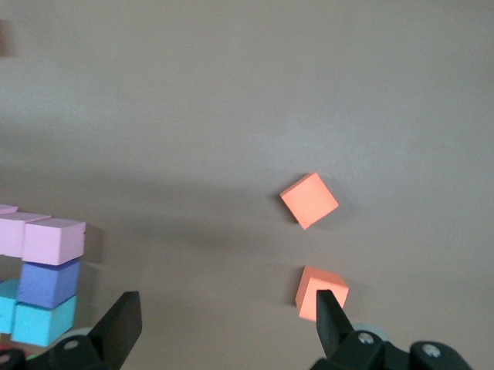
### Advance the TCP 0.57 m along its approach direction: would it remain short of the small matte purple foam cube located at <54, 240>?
No.

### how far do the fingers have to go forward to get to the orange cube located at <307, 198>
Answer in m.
Roughly 0.275 m.

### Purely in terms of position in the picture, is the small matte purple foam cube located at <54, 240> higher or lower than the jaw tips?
Higher.

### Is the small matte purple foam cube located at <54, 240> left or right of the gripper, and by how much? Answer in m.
0.287 m left.

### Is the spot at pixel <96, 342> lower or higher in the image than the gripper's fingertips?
Lower.

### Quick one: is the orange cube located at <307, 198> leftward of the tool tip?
No.

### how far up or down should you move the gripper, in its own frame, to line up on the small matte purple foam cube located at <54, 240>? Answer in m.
0.059 m down.

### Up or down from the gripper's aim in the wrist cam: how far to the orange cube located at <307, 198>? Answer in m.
0.010 m up.

